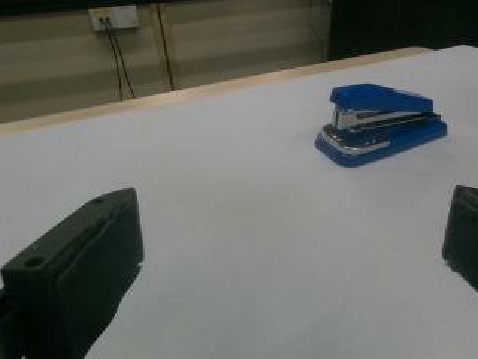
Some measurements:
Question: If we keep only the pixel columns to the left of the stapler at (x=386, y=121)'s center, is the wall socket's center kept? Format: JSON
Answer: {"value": "yes"}

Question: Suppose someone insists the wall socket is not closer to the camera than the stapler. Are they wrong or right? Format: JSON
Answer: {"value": "right"}

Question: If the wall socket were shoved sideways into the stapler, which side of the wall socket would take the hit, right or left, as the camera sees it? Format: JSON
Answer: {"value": "right"}

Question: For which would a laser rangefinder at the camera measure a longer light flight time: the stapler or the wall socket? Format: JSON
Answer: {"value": "the wall socket"}

